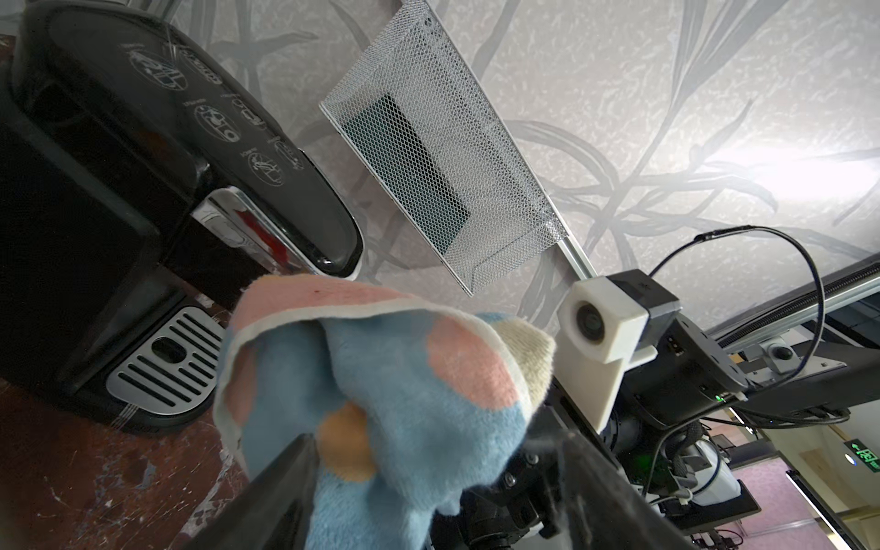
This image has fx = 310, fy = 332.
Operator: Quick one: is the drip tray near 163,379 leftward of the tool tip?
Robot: Yes
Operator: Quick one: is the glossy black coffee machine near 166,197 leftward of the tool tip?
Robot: Yes
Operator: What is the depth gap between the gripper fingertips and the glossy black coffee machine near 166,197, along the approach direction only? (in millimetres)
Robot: Estimated 103 mm.
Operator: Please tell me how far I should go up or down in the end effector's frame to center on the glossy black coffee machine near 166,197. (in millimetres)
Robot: You'd move 47 mm up.
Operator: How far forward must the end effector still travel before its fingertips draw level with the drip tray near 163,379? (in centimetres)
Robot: Looks like 14.3 cm.
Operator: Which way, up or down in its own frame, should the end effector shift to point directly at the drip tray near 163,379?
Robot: It's down.
